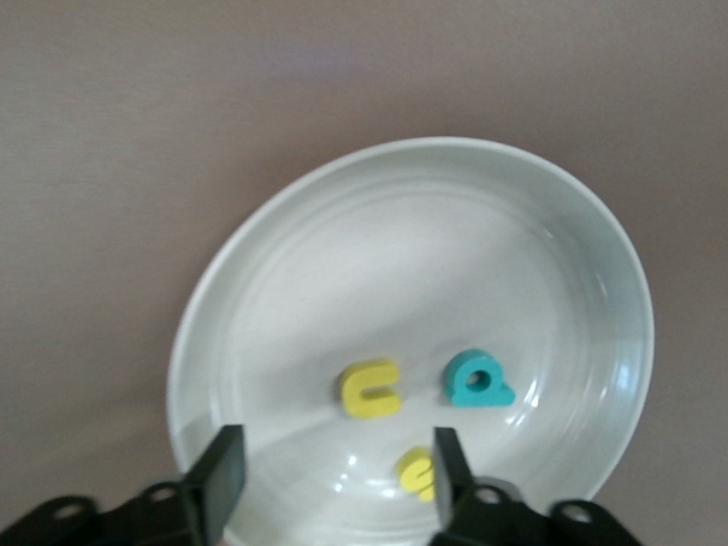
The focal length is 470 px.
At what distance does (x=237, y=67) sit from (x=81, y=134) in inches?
2.37

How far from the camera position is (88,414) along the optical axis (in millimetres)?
192

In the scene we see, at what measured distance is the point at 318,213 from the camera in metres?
0.175

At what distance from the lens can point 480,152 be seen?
167 millimetres

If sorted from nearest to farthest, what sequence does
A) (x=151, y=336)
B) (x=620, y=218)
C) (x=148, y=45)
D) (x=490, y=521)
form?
(x=490, y=521), (x=148, y=45), (x=151, y=336), (x=620, y=218)

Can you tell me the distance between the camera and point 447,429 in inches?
5.82

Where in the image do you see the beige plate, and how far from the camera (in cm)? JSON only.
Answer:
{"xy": [225, 302], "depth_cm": 17.3}

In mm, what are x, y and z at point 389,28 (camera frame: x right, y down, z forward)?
(10, -92, 175)

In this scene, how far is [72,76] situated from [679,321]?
28.4 centimetres

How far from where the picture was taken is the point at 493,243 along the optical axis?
0.641 feet

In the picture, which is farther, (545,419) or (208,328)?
(545,419)

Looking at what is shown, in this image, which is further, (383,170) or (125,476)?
(125,476)

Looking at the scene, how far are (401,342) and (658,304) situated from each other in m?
0.132

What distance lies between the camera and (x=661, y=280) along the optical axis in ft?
0.729

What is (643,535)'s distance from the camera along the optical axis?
0.860ft

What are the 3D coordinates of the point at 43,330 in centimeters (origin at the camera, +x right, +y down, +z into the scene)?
(-12.4, 2.2, 18.1)

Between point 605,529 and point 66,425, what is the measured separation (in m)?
0.198

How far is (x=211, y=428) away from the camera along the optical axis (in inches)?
7.21
